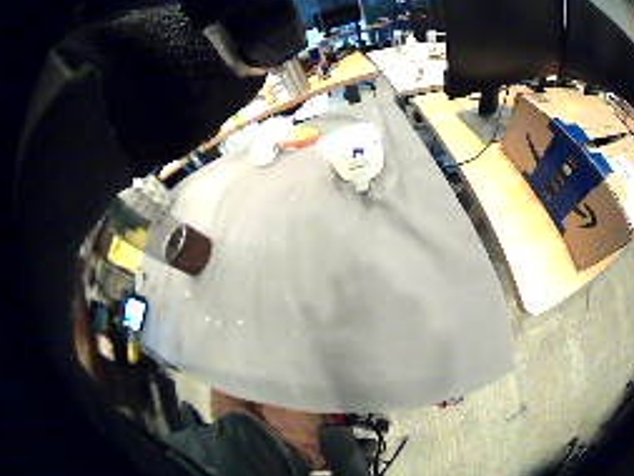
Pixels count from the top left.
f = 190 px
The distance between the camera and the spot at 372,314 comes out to 11.5 inches.
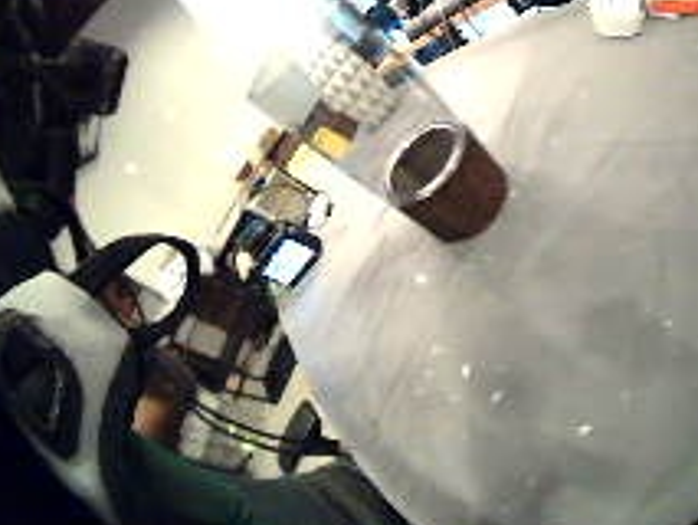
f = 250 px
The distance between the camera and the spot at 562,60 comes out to 7.3 inches.
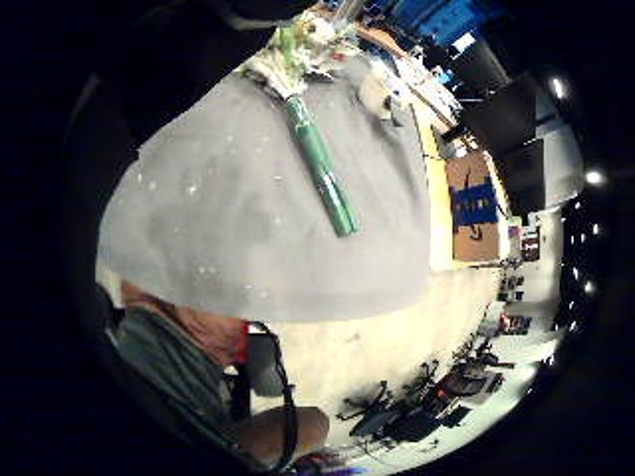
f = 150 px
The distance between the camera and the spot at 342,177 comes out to 9.4 inches.
